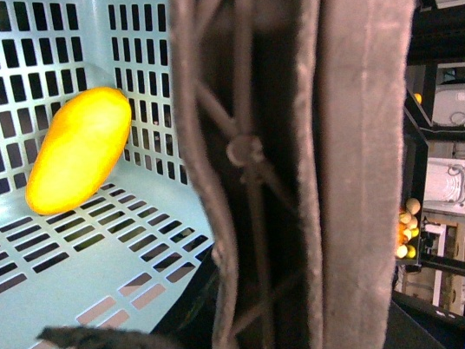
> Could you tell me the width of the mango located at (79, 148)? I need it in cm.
5.9cm.
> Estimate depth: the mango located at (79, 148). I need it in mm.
275mm.
